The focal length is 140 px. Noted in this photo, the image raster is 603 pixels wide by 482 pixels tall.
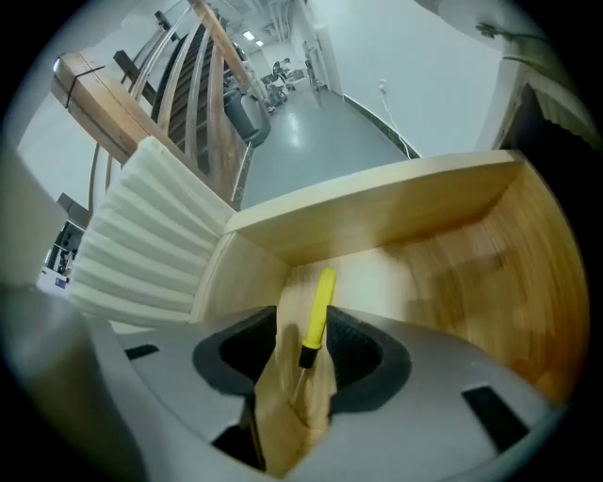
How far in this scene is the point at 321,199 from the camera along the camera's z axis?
7.7 cm

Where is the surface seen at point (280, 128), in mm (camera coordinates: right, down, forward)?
(-273, -1432, 1556)

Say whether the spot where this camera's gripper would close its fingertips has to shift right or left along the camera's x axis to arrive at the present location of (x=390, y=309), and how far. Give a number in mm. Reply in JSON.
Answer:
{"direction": "right", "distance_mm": 95}

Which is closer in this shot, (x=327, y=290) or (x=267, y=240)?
(x=267, y=240)

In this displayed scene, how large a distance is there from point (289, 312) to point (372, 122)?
165.3 cm

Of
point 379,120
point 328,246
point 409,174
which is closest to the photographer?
point 409,174

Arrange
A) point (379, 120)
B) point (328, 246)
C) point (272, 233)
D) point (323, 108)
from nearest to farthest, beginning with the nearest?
1. point (272, 233)
2. point (328, 246)
3. point (379, 120)
4. point (323, 108)

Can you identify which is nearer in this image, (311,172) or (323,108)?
(311,172)

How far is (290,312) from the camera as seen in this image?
15.2 centimetres

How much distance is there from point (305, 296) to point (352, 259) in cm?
6.7

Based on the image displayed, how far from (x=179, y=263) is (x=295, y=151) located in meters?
1.400

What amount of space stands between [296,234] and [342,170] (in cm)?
97.8

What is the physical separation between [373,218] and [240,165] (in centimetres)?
142.1

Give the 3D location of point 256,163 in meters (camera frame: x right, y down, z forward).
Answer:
(-0.451, -0.770, 1.305)

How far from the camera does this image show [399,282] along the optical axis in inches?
4.95

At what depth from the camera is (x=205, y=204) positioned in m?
0.080

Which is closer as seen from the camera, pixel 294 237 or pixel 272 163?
pixel 294 237

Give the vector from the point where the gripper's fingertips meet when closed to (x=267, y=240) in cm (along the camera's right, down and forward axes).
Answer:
(-1.9, -5.2, 0.1)

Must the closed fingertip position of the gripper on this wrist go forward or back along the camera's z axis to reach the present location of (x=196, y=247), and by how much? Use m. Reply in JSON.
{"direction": "back", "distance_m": 0.029}

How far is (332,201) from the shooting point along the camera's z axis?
7.8 cm

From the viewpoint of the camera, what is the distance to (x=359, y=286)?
139 mm

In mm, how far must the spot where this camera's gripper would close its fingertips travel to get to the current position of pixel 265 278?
41

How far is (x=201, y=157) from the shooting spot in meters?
0.731

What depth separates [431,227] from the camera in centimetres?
11.8

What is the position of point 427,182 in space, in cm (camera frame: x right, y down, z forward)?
(7.6, -3.5, 6.6)

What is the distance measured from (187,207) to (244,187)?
126.2cm

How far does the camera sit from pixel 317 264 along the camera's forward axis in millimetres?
165
